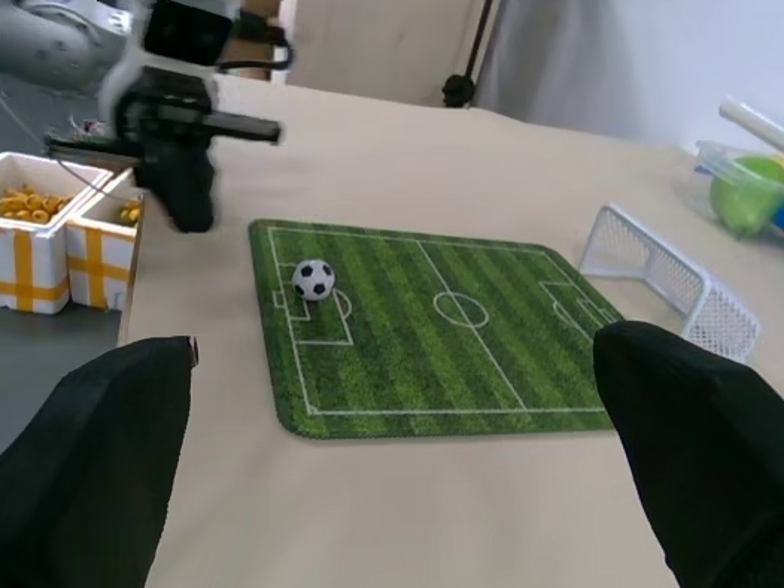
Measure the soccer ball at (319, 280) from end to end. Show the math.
True span ≈ 2.2 cm
Edge pixels: (292, 280), (334, 280)
Span in the image = 334 - 292 = 42 px
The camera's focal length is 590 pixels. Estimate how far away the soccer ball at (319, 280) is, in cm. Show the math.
Depth = focal length * true span / span in the image = 590 * 2.2 / 42 = 30.9 cm
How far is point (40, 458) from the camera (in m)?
0.062
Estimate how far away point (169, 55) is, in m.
0.328
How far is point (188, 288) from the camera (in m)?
0.305
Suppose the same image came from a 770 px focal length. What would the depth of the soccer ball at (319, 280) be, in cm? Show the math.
Depth = focal length * true span / span in the image = 770 * 2.2 / 42 = 40.3 cm
